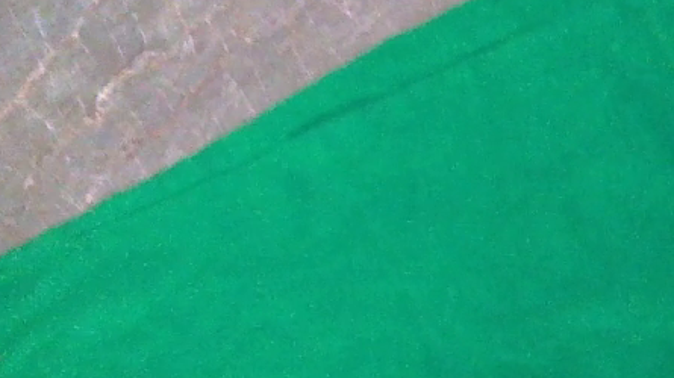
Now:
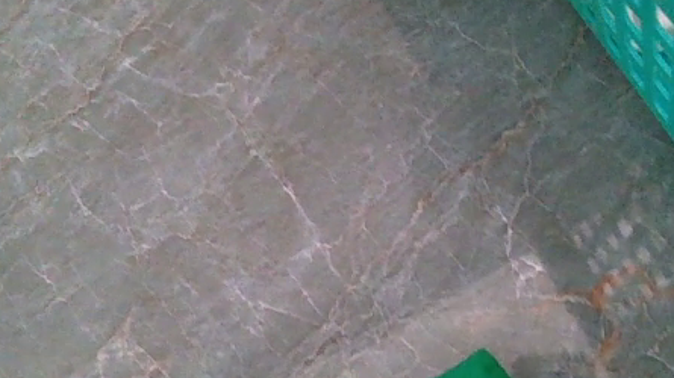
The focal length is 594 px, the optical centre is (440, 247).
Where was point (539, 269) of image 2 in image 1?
out of view
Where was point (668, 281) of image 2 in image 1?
out of view
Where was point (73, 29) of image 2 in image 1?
out of view
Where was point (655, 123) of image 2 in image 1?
out of view
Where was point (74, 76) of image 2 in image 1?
out of view
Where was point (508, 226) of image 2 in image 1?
out of view
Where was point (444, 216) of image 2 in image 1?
out of view
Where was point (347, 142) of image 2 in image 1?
out of view
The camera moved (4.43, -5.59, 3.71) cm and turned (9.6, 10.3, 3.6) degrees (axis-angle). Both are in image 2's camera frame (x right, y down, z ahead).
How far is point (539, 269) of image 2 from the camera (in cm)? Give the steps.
In image 1: out of view, so can't triangulate
Depth ≈ 15.8 cm
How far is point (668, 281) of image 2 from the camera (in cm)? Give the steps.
In image 1: out of view, so can't triangulate
Depth ≈ 15.2 cm
